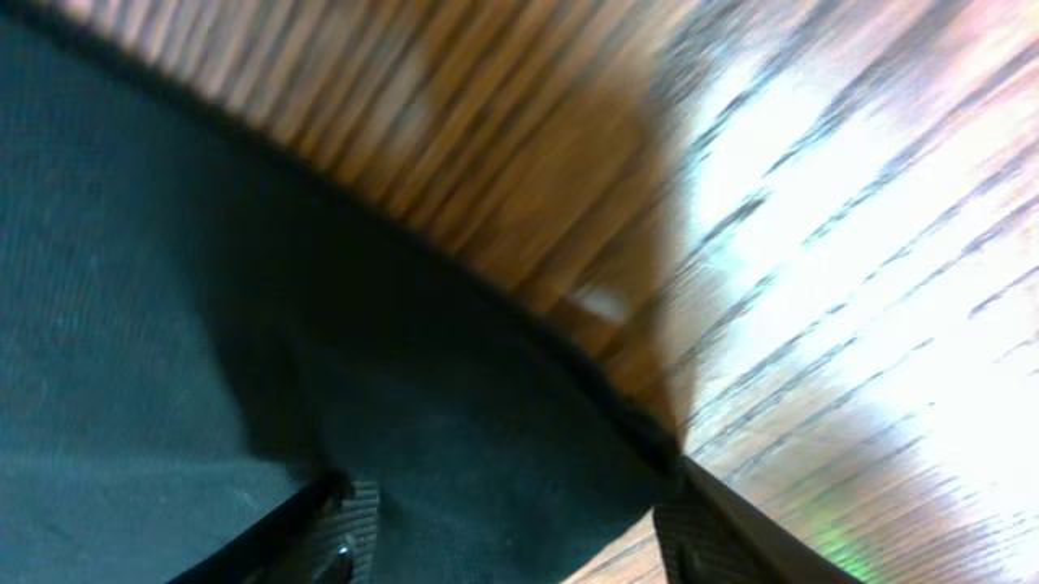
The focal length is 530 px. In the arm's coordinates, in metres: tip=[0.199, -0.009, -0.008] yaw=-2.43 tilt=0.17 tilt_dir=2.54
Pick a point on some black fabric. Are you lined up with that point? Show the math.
Black fabric: pixel (250, 346)
Where the gripper would land: (513, 483)
Gap right in the picture ≈ -0.039 m
Gap up in the picture ≈ 0.031 m
Picture right, in the arm's axes = (cos(yaw), sin(yaw)) = (cos(-2.43), sin(-2.43)) = (-0.757, -0.653)
Picture up, in the arm's axes = (-sin(yaw), cos(yaw)) = (0.653, -0.757)
Move = gap right * picture right + gap up * picture up = -0.039 * (-0.757, -0.653) + 0.031 * (0.653, -0.757) = (0.050, 0.002) m
Goal = tip + move = (0.199, -0.009) + (0.050, 0.002) = (0.249, -0.007) m
Distance to move = sqrt(0.050^2 + 0.002^2) = 0.050 m
Lined up (within 0.02 m)? 0.050 >= 0.02, so no
